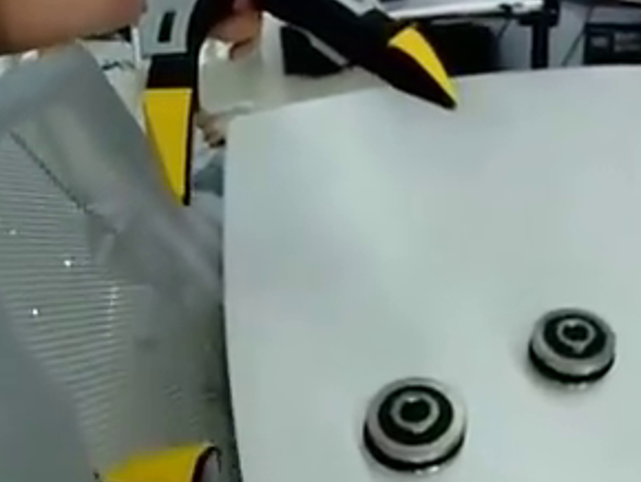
closer one? point [85, 147] / point [279, 135]
=> point [85, 147]
Please compare point [589, 202] and point [584, 91] and say which is nearer to the camera.
=> point [589, 202]
Checking: how far is point [82, 175] from my camera right now (millimetres)? Number only.
=> 267
